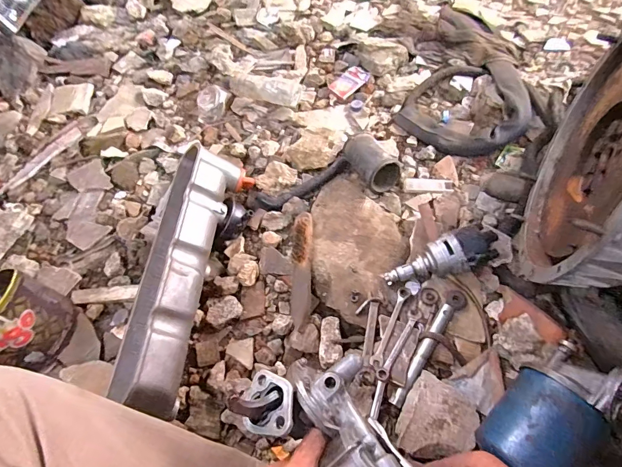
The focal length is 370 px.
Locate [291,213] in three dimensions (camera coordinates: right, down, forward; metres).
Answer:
(-0.040, -0.041, 0.766)

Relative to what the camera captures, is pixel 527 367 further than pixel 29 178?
No

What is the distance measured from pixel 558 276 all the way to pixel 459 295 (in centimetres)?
21.4

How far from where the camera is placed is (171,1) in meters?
1.29

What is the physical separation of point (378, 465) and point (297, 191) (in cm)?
58.3

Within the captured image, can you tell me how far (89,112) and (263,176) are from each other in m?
0.56

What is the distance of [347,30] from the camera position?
110.9 centimetres

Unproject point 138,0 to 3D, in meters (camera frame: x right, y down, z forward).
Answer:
(-0.613, -0.831, 1.344)

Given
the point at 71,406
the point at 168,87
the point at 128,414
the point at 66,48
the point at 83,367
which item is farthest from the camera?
the point at 66,48

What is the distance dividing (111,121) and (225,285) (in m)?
0.61

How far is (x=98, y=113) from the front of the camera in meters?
1.01

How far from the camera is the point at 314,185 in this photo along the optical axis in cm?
80.7

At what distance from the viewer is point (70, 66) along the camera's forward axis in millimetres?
1150

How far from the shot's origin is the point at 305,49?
107.3 cm

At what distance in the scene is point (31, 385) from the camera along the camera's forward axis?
30.4 cm

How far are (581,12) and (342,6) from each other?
0.68 meters

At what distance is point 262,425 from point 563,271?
14.50 inches

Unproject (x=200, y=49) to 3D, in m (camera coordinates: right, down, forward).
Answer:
(-0.341, -0.568, 1.163)

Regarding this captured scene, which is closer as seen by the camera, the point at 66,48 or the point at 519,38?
the point at 519,38

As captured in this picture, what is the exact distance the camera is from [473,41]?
0.93 m

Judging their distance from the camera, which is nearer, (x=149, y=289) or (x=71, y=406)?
(x=71, y=406)

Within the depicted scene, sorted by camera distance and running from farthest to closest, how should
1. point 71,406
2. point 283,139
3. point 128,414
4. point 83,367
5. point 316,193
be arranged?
point 283,139 → point 316,193 → point 83,367 → point 128,414 → point 71,406

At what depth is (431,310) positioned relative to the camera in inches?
24.77
